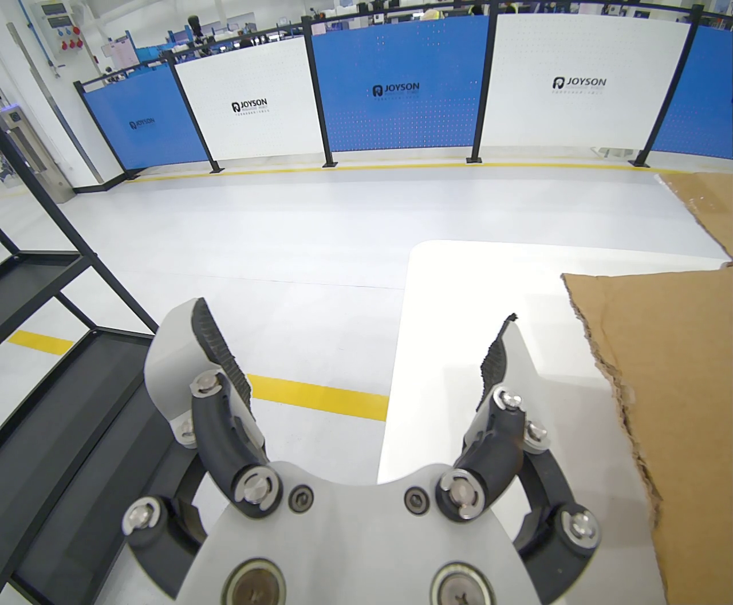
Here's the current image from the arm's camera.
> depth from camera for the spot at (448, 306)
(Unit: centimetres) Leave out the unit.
38.0
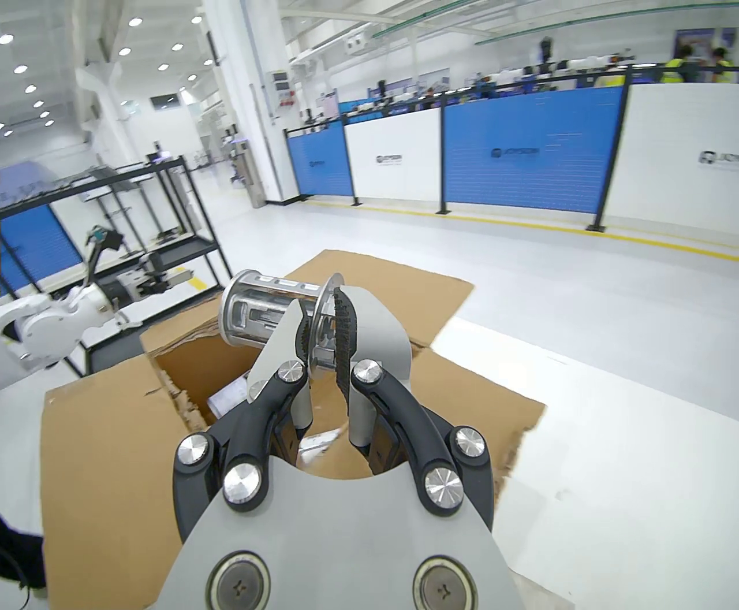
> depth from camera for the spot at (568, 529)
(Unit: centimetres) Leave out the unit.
27.0
